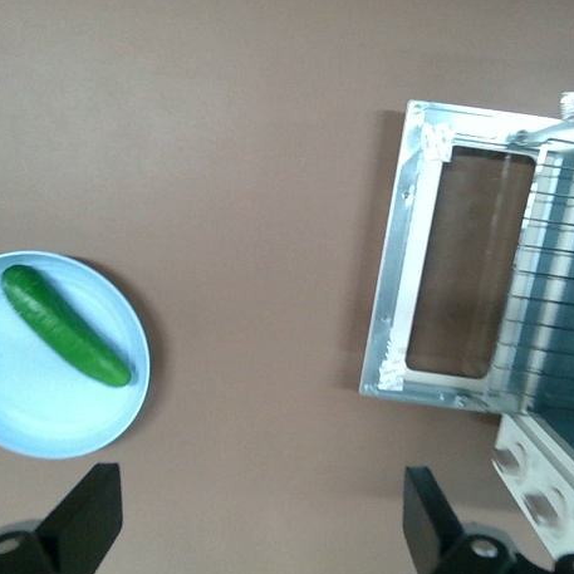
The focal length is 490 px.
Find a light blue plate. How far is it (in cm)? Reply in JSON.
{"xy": [13, 388], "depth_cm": 53.0}
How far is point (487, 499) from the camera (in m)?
0.565
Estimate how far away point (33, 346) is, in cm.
52.0
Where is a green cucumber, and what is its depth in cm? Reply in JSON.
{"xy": [38, 303], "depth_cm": 47.7}
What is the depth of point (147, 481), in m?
0.563
